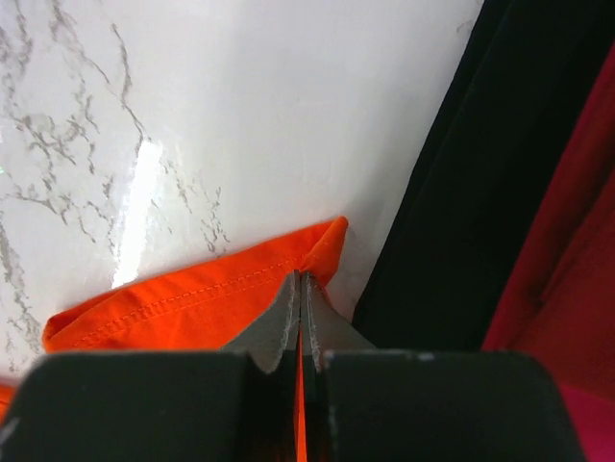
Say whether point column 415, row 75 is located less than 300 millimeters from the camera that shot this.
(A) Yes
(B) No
(A) Yes
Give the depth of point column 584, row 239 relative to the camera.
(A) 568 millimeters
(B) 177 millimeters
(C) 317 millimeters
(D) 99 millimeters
(D) 99 millimeters
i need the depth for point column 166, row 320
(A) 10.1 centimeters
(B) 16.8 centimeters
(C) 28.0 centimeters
(B) 16.8 centimeters
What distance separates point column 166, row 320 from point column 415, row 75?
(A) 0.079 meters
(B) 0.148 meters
(B) 0.148 meters
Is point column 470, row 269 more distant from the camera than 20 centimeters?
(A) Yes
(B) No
(B) No
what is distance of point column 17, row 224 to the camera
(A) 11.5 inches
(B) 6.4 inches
(B) 6.4 inches
